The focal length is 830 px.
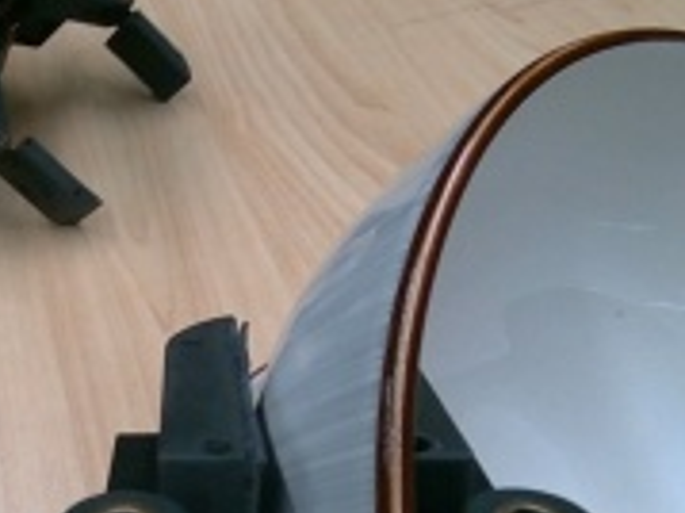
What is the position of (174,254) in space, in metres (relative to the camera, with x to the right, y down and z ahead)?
(-0.068, -0.001, 0.330)

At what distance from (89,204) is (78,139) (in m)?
0.065

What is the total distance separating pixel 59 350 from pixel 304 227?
0.111 meters

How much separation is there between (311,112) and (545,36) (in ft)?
0.445

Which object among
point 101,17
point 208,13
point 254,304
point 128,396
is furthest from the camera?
point 208,13

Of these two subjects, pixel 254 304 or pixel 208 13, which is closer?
pixel 254 304

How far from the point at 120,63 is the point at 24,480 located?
0.241 meters

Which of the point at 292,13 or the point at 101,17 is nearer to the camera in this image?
the point at 101,17

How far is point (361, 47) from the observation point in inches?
17.28

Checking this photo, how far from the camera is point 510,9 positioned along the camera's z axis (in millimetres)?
470

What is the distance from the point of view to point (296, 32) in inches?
17.58

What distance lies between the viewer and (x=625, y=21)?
1.535 ft

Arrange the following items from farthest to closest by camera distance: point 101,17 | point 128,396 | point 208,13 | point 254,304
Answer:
1. point 208,13
2. point 101,17
3. point 254,304
4. point 128,396

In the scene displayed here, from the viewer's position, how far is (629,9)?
47.6 centimetres

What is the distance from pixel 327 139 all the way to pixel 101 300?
132 millimetres

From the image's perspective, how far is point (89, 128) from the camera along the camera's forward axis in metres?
0.384

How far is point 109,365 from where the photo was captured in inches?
11.40

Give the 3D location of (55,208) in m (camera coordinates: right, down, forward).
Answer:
(-0.115, -0.020, 0.323)

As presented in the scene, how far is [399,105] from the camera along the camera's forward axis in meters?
0.406

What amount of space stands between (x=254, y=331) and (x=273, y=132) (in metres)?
0.118

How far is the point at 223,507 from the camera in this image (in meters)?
0.077

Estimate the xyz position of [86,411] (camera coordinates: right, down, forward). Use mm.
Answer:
(-89, 53, 275)
